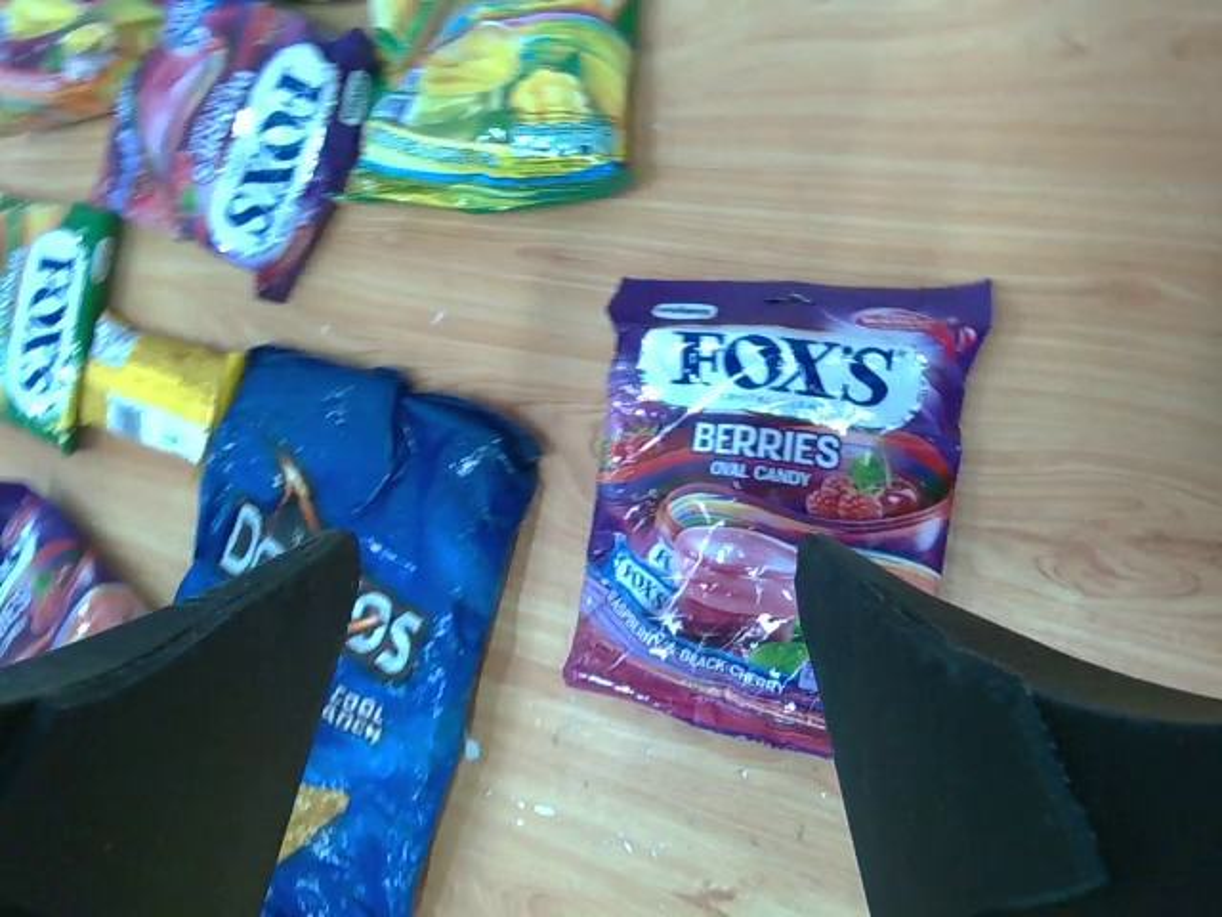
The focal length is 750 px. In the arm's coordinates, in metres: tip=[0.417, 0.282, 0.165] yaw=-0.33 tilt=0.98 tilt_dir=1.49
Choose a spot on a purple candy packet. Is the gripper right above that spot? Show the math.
Purple candy packet: at (783, 411)
Spot straight below the gripper: (709, 529)
Error right in the image ≈ 0.026 m
Error up in the image ≈ 0.041 m
Image right, in the arm's axes = (cos(yaw), sin(yaw)) = (cos(-0.33), sin(-0.33)) = (0.946, -0.324)
Image up, in the arm's axes = (-sin(yaw), cos(yaw)) = (0.324, 0.946)
Move = error right * image right + error up * image up = 0.026 * (0.946, -0.324) + 0.041 * (0.324, 0.946) = (0.038, 0.030) m
Target = tip + move = (0.417, 0.282) + (0.038, 0.030) = (0.455, 0.312) m
Distance to move = sqrt(0.038^2 + 0.030^2) = 0.048 m
Lined up (within 0.02 m)? 0.048 >= 0.02, so no
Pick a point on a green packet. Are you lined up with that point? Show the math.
Green packet: at (58, 243)
Spot straight below the gripper: (709, 529)
Error right in the image ≈ -0.352 m
Error up in the image ≈ 0.148 m
Image right, in the arm's axes = (cos(yaw), sin(yaw)) = (cos(-0.33), sin(-0.33)) = (0.946, -0.324)
Image up, in the arm's axes = (-sin(yaw), cos(yaw)) = (0.324, 0.946)
Move = error right * image right + error up * image up = -0.352 * (0.946, -0.324) + 0.148 * (0.324, 0.946) = (-0.285, 0.254) m
Target = tip + move = (0.417, 0.282) + (-0.285, 0.254) = (0.132, 0.536) m
Distance to move = sqrt((-0.285)^2 + 0.254^2) = 0.382 m
Lined up (within 0.02 m)? 0.382 >= 0.02, so no
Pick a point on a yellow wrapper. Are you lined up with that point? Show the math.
Yellow wrapper: at (155, 390)
Spot straight below the gripper: (709, 529)
Error right in the image ≈ -0.282 m
Error up in the image ≈ 0.065 m
Image right, in the arm's axes = (cos(yaw), sin(yaw)) = (cos(-0.33), sin(-0.33)) = (0.946, -0.324)
Image up, in the arm's axes = (-sin(yaw), cos(yaw)) = (0.324, 0.946)
Move = error right * image right + error up * image up = -0.282 * (0.946, -0.324) + 0.065 * (0.324, 0.946) = (-0.246, 0.153) m
Target = tip + move = (0.417, 0.282) + (-0.246, 0.153) = (0.171, 0.435) m
Distance to move = sqrt((-0.246)^2 + 0.153^2) = 0.290 m
Lined up (within 0.02 m)? 0.290 >= 0.02, so no
